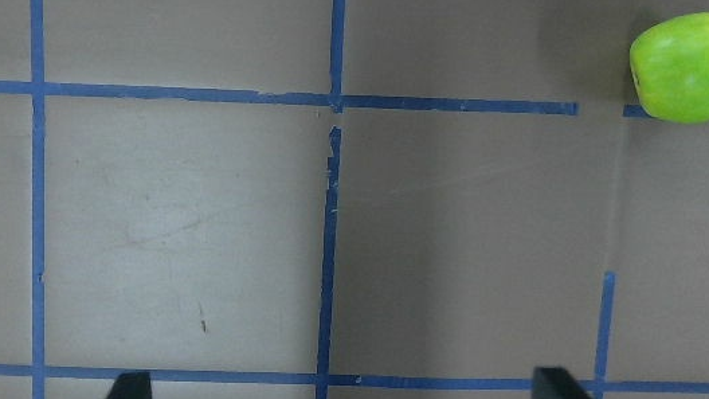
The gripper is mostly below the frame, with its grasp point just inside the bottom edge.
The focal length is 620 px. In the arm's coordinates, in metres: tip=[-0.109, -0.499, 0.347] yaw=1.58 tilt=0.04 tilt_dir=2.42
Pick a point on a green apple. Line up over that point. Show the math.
Green apple: pixel (672, 57)
Going straight down, the gripper lands at: (295, 195)
Gap right in the picture ≈ 0.276 m
Gap up in the picture ≈ 0.102 m
Picture right, in the arm's axes = (cos(yaw), sin(yaw)) = (cos(1.58), sin(1.58)) = (-0.009, 1.000)
Picture up, in the arm's axes = (-sin(yaw), cos(yaw)) = (-1.000, -0.009)
Move = gap right × picture right + gap up × picture up = 0.276 × (-0.009, 1.000) + 0.102 × (-1.000, -0.009) = (-0.104, 0.275) m
New position = tip + move = (-0.109, -0.499) + (-0.104, 0.275) = (-0.213, -0.224) m
Length of the move = √((-0.104)² + 0.275²) = 0.294 m
Lined up already (within 0.02 m)? 0.294 ≥ 0.02, so no
